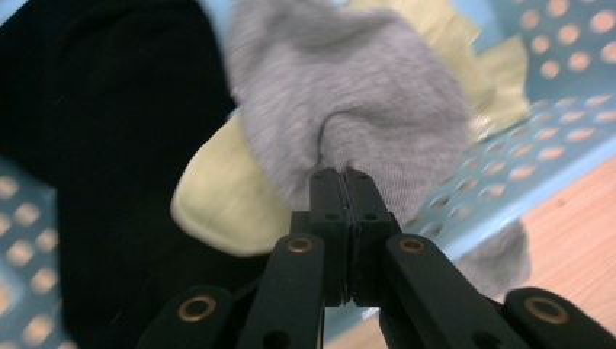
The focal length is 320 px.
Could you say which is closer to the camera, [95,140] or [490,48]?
[95,140]

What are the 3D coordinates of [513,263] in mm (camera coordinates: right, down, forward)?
(132, 57, 201)

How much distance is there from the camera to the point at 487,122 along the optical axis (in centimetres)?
16.1

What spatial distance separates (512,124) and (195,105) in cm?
16.4

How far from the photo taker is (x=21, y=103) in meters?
0.14

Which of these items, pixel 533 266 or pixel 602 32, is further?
pixel 533 266

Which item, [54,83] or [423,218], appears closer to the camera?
[423,218]

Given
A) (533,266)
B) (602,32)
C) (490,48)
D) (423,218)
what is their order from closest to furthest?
(423,218)
(602,32)
(490,48)
(533,266)

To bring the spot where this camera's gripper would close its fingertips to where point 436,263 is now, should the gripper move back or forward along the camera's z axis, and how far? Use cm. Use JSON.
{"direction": "back", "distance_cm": 4.9}

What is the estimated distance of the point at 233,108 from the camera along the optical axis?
0.17 meters

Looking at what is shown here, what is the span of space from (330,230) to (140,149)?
0.400 ft

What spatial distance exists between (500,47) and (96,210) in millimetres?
235

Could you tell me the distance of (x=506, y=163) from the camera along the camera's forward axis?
0.14m

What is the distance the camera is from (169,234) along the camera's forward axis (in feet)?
0.54

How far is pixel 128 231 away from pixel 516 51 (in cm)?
23.2

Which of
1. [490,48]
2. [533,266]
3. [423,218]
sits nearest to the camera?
[423,218]

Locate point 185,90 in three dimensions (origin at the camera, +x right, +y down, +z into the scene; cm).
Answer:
(-6.1, -4.2, 15.7)

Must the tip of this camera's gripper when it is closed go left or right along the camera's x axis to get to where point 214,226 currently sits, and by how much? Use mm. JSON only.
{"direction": "left", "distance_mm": 57}

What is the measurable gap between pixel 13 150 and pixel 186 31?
98 millimetres

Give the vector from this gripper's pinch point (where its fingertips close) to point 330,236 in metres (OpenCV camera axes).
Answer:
(-0.004, 0.008, -0.034)

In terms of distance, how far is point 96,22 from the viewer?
0.14 m

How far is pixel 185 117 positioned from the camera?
0.525 ft

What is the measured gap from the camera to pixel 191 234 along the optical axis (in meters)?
0.17

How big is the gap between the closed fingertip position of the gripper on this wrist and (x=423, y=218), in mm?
38

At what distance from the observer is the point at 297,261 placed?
2.61 inches

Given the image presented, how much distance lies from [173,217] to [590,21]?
223 mm

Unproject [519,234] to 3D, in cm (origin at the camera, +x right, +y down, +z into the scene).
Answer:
(13.4, 3.8, 19.9)
